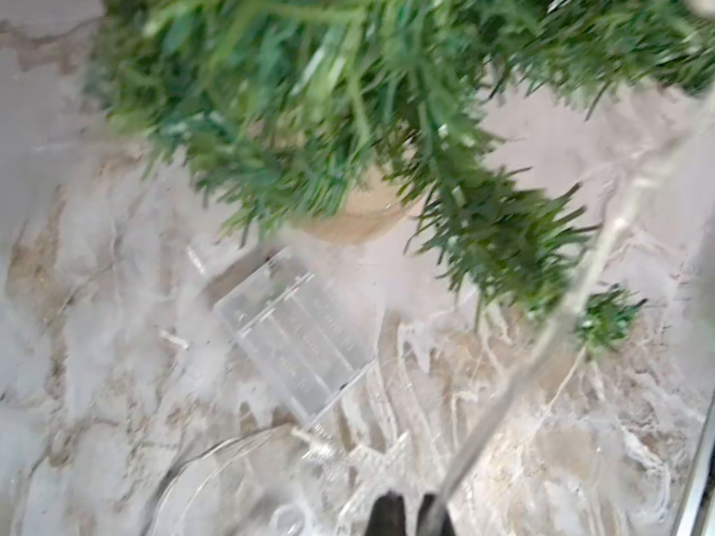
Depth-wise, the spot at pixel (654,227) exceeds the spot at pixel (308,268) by 2.9 in.
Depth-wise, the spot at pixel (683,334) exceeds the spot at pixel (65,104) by 2.9 in.
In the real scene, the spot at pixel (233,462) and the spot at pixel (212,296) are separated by 3.1 in, point to point.
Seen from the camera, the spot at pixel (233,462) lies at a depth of 11.9 in.
